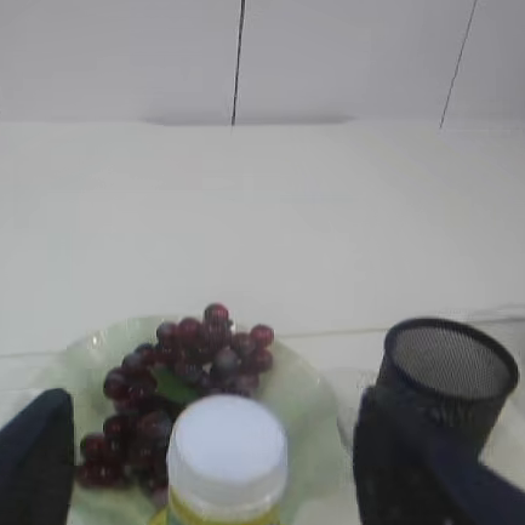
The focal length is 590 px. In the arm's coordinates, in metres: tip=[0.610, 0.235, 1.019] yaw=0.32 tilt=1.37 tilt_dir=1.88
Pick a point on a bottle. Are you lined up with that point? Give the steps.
Bottle: at (226, 491)
Spot straight below the gripper: below the picture
Gap right in the picture ≈ 0.010 m
Gap up in the picture ≈ 0.037 m
Picture right, in the arm's axes = (cos(yaw), sin(yaw)) = (cos(0.32), sin(0.32)) = (0.949, 0.315)
Picture up, in the arm's axes = (-sin(yaw), cos(yaw)) = (-0.315, 0.949)
Move = gap right × picture right + gap up × picture up = 0.010 × (0.949, 0.315) + 0.037 × (-0.315, 0.949) = (-0.002, 0.038) m
Target = tip + move = (0.610, 0.235) + (-0.002, 0.038) = (0.608, 0.273) m
Distance to move = √((-0.002)² + 0.038²) = 0.038 m
Lined up (within 0.02 m)? 0.038 ≥ 0.02, so no
